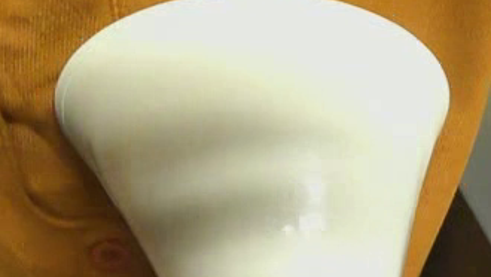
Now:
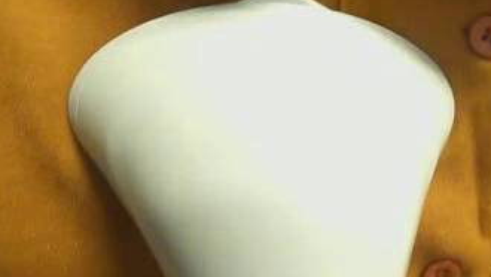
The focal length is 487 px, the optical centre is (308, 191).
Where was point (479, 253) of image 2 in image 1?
out of view
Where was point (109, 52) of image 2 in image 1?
moved
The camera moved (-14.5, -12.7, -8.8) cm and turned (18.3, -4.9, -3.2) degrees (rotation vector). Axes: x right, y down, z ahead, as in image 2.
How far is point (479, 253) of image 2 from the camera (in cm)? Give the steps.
Same point in image 1: out of view, so can't triangulate
Depth by eye ≈ 17.5 cm
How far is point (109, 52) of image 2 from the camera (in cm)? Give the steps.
Same point in image 1: it moved, so can't triangulate
Depth by eye ≈ 11.7 cm
